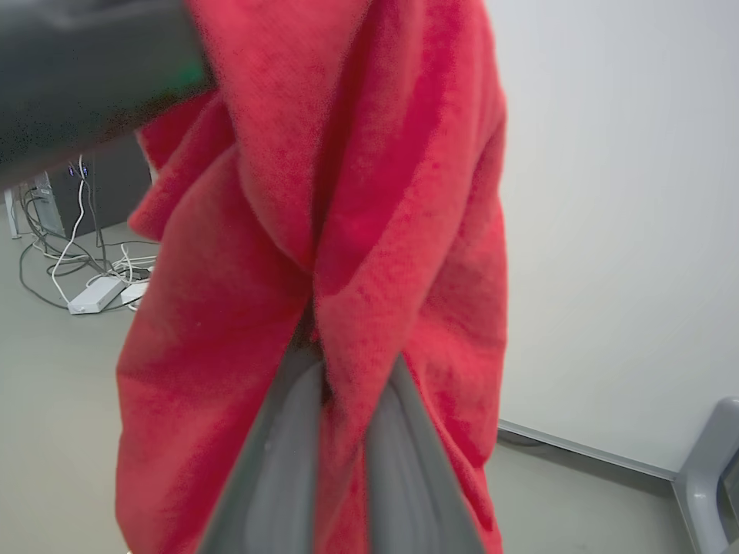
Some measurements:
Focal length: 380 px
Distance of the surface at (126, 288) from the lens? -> About 1171 mm.
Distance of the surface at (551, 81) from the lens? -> About 466 mm.
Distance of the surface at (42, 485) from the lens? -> About 585 mm.
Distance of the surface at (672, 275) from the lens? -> About 498 mm.
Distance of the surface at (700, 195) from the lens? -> About 454 mm.
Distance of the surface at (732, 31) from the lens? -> About 386 mm.
